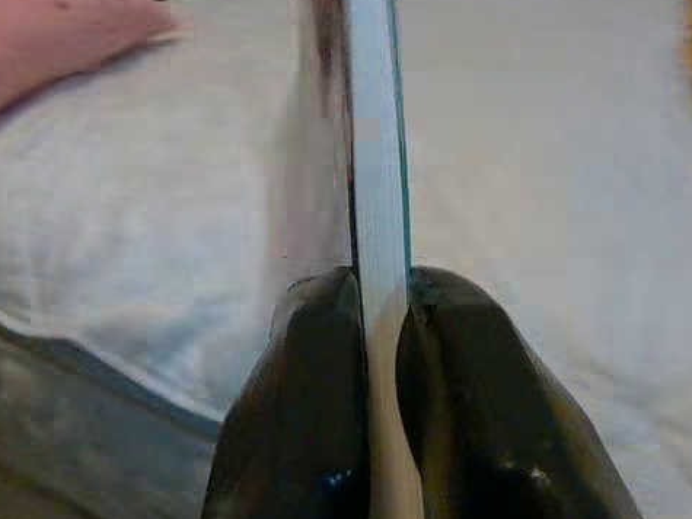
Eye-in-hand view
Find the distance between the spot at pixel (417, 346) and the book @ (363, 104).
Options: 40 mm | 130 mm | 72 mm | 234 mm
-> 40 mm
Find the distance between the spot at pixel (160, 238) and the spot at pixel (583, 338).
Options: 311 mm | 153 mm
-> 311 mm
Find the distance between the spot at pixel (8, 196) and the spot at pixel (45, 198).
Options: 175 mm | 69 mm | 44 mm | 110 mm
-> 44 mm
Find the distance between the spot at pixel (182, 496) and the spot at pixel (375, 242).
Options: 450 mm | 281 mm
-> 450 mm
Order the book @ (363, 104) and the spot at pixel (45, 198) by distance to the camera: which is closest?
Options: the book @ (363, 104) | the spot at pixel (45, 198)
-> the book @ (363, 104)
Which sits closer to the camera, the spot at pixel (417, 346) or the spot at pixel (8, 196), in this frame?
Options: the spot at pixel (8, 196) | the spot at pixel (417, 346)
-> the spot at pixel (417, 346)
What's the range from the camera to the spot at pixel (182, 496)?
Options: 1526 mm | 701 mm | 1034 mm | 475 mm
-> 475 mm
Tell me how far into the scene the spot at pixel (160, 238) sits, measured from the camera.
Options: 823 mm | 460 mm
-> 460 mm
